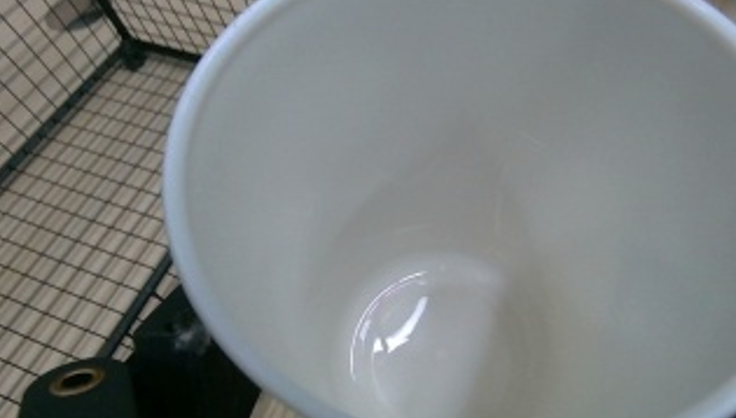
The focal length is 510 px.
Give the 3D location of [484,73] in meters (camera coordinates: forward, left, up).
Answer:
(0.074, -0.017, 0.020)

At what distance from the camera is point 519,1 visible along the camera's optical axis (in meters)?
0.063

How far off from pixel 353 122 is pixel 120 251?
0.238m

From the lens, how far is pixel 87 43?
376 millimetres

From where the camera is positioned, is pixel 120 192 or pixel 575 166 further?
pixel 120 192

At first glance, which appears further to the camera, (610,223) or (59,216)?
(59,216)

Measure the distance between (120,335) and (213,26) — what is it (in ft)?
0.741

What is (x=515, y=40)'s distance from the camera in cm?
6.8

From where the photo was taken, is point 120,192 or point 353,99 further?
point 120,192

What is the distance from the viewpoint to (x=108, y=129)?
326mm

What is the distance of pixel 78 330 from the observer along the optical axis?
0.254m

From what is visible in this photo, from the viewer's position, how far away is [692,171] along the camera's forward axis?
0.197 ft

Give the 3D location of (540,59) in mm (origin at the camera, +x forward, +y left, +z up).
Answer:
(69, -24, 21)

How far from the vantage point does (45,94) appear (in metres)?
0.348

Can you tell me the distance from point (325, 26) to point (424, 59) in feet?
0.052

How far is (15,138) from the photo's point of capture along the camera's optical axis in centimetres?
33.1

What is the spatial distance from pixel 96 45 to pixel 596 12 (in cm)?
39.0
